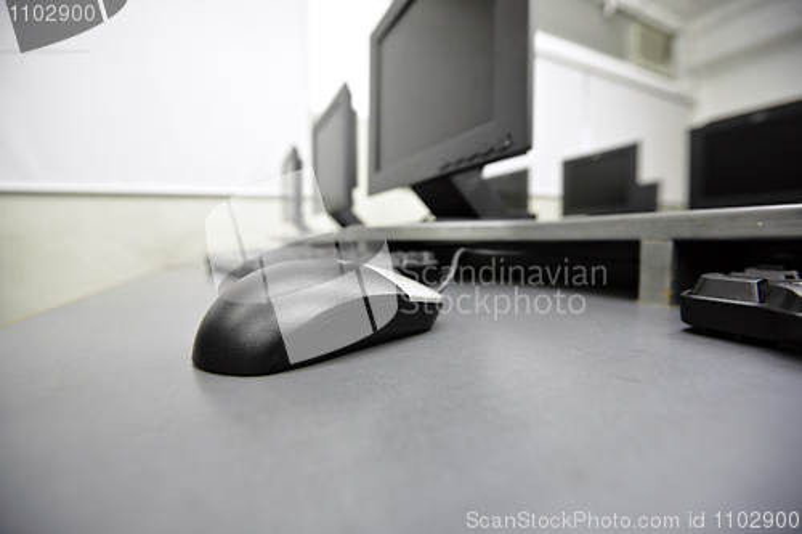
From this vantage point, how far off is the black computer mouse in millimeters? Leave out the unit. 176
